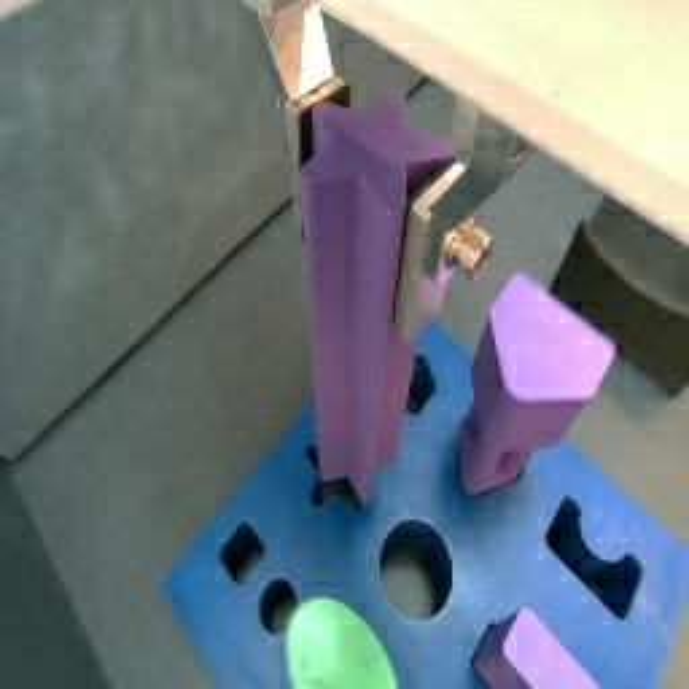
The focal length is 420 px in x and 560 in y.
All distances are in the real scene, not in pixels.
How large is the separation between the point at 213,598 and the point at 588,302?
34.5 cm

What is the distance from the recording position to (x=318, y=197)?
0.118m

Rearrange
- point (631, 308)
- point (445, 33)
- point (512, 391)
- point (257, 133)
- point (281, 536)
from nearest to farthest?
1. point (445, 33)
2. point (512, 391)
3. point (281, 536)
4. point (631, 308)
5. point (257, 133)

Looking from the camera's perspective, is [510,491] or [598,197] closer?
[510,491]

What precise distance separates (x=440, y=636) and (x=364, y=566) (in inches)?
1.97

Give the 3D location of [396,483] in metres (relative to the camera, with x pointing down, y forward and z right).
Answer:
(0.066, 0.272, 0.039)

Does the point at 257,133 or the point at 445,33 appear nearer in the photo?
the point at 445,33

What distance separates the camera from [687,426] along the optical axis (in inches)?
13.31

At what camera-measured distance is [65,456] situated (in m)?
0.340

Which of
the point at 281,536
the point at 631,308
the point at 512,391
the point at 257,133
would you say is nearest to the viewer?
the point at 512,391

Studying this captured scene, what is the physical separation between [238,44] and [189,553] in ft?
1.162

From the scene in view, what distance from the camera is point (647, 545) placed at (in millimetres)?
252

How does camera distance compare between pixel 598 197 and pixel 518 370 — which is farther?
pixel 598 197

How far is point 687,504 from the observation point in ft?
1.023

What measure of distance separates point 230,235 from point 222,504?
0.202 m

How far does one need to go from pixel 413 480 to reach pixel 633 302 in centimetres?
21.9

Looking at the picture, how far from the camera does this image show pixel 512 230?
436mm

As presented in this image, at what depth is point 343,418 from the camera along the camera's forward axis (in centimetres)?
19.1

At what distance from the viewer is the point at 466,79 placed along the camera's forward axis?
0.239ft

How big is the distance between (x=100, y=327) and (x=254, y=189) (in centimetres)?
17.6

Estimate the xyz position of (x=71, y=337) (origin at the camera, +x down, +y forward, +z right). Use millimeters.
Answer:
(-6, 351, -222)

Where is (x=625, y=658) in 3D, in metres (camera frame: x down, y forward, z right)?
(0.127, 0.227, 0.157)

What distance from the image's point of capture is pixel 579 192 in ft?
1.501
